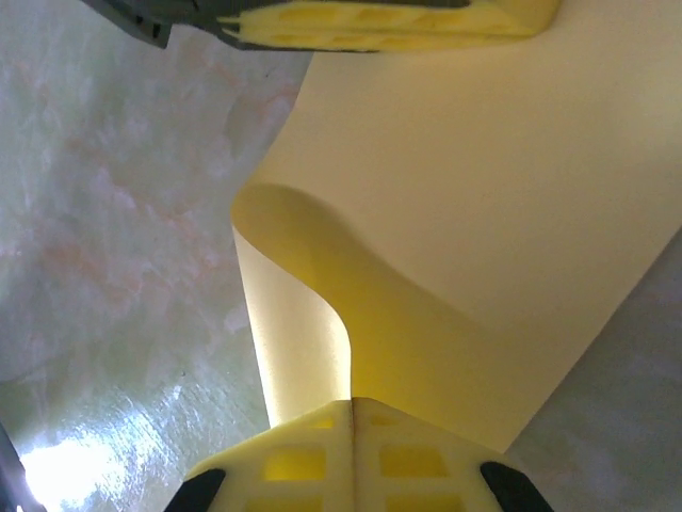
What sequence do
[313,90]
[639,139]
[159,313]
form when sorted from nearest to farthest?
[639,139]
[313,90]
[159,313]

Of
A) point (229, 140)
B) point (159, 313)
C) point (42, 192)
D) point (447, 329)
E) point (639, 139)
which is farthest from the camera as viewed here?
point (42, 192)

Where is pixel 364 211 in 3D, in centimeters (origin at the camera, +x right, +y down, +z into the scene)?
(0.6, -1.2, 11.3)

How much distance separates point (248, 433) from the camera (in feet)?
0.460

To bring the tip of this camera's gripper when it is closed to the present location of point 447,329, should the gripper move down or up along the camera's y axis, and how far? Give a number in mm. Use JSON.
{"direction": "up", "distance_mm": 19}

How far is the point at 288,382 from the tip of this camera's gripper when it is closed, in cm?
3.9

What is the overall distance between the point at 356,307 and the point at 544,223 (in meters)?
0.051

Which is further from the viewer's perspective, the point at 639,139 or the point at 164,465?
the point at 164,465

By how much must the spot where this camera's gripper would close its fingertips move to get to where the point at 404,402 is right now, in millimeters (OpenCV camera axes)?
(14, 1, 14)

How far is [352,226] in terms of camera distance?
0.376 ft

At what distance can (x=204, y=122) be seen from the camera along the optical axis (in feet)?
0.488

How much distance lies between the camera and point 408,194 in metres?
0.105

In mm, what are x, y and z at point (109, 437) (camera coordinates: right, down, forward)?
(-110, 85, 193)

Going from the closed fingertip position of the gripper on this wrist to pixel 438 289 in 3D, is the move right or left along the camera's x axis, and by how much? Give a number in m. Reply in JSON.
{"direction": "right", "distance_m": 0.021}

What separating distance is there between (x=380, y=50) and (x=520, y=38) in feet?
0.106

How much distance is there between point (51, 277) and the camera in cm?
22.3

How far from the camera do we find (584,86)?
8.3 cm

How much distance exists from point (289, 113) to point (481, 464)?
106mm

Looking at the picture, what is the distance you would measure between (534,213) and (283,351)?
81mm

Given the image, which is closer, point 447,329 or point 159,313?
point 447,329

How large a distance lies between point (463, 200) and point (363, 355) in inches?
1.91

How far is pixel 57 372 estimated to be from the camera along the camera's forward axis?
0.727 ft

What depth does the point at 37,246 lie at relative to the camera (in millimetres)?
232

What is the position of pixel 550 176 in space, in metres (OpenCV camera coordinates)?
(0.044, -0.017, 0.087)

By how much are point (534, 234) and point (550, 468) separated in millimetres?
51

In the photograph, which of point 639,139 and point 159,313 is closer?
point 639,139

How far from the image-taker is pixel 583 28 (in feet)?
0.272
